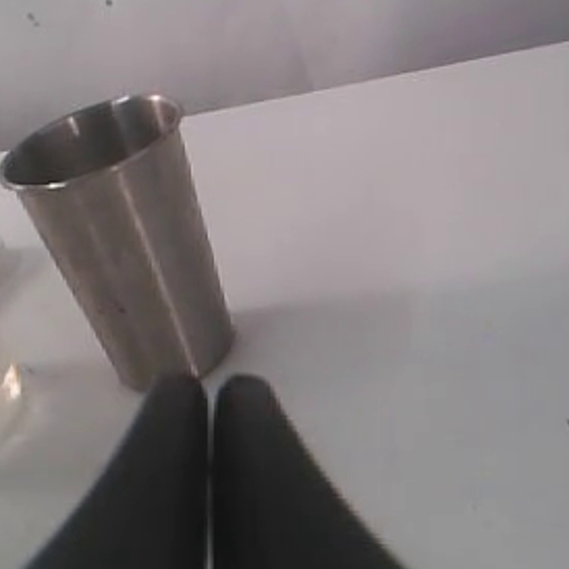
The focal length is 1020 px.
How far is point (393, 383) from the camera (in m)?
0.43
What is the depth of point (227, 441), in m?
0.10
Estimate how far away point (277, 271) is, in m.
0.55
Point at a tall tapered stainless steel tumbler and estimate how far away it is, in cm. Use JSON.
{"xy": [123, 239], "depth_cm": 43.6}
